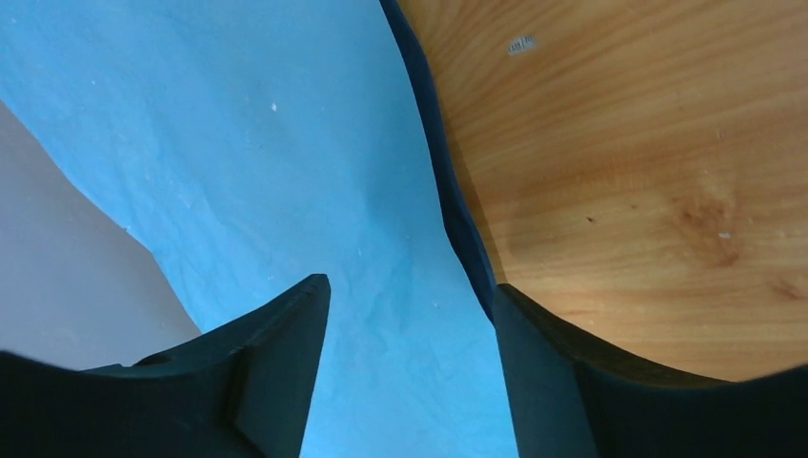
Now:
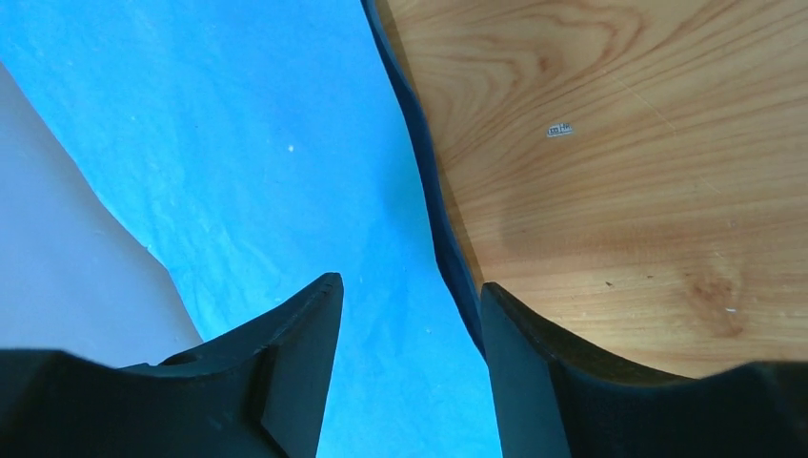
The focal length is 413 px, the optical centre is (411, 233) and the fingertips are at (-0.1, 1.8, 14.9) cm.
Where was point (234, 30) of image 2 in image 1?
out of view
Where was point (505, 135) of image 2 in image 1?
[464, 59]
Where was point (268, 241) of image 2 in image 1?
[255, 214]
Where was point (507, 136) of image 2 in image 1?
[466, 60]
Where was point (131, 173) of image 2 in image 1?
[99, 146]
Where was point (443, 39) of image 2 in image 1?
out of view
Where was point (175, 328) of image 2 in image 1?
[164, 315]
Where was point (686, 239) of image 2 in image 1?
[670, 158]
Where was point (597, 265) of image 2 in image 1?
[576, 200]
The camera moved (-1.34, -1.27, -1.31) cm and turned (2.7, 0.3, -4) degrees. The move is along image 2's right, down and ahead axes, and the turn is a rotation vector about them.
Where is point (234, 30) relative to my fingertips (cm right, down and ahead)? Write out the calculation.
Match in image 1: out of view, so can't triangulate
Depth ≈ 17.2 cm
Right of the camera = (x - centre x) × depth / focal length = (234 - 411) × 17.2 / 413 = -7.4 cm
Down from the camera = (y - centre y) × depth / focal length = (30 - 233) × 17.2 / 413 = -8.5 cm
Offset = (right, down, depth) - fingertips = (-7.4, -8.5, 17.2) - (-0.1, 1.8, 14.9) = (-7.3, -10.3, 2.3) cm
Would the fingertips close on that exact spot? no
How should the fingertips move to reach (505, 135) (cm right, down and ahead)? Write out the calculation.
Match in image 1: (464, 59)
Lens distortion: small
With the camera's turn undone = (464, 59) rotated by (-2.7, -0.3, 4) degrees = (472, 86)
Disparity in y = 86 - 135 = -49 px
Pixels from centre = 86 - 233 = -147 px
Depth = (focal length × move down - pixels from centre × move ahead) / disparity = (413 × (-1.27) - (-147) × (-1.31)) / (-49) = (-524.51 - 192.57) / (-49) = -717.08 / (-49) = 14.6 cm
Right of the camera = (x - centre x) × depth / focal length = (505 - 411) × 14.6 / 413 = 3.3 cm
Down from the camera = (y - centre y) × depth / focal length = (135 - 233) × 14.6 / 413 = -3.5 cm
Offset = (right, down, depth) - fingertips = (3.3, -3.5, 14.6) - (-0.1, 1.8, 14.9) = (3.4, -5.3, -0.3) cm
Would the fingertips close on that exact spot? no
